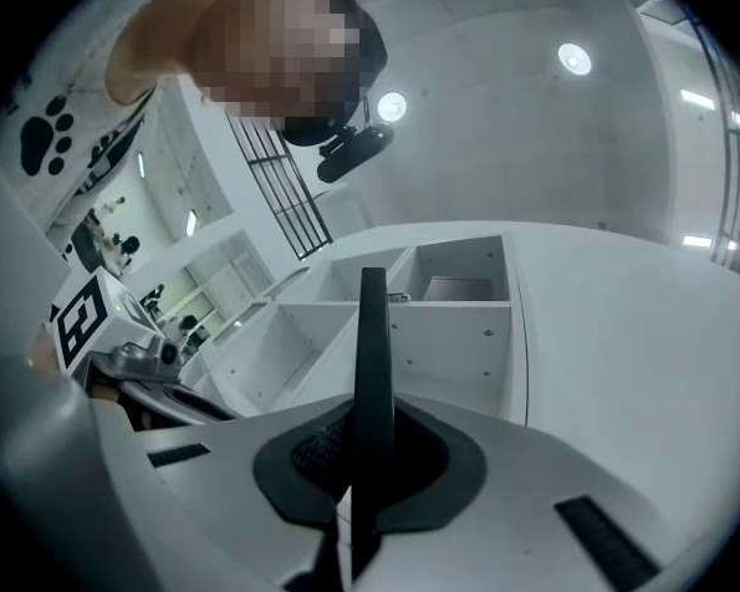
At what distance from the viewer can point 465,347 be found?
343 mm

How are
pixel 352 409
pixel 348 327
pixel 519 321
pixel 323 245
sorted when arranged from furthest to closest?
1. pixel 323 245
2. pixel 348 327
3. pixel 519 321
4. pixel 352 409

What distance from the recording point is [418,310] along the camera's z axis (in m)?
0.348

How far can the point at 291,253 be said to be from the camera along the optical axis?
266.9cm

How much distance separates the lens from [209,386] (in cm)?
44.8

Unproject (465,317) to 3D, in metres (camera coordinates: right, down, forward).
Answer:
(0.166, 0.038, 0.305)

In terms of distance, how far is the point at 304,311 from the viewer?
59.8 cm

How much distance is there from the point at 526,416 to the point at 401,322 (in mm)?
280

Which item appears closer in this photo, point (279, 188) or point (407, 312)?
point (407, 312)

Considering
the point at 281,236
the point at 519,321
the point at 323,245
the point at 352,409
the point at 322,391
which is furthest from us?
the point at 323,245

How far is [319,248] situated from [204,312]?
11.023ft

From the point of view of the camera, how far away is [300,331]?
2.361 feet

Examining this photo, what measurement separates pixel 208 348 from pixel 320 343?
452 mm

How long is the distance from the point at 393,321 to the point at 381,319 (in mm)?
301

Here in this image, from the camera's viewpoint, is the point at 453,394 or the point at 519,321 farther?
the point at 453,394

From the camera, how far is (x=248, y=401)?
54.1 cm

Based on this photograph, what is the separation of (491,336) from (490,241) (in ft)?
1.056

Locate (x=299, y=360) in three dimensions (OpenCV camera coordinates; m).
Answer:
(-0.291, 0.262, 0.726)

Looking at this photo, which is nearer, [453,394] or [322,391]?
[322,391]

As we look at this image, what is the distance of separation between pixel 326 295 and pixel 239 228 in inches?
81.23

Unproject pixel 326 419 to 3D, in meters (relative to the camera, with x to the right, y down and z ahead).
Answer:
(-0.019, 0.053, 0.071)

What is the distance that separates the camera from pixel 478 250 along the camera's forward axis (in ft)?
1.676

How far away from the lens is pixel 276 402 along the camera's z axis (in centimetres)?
60.9
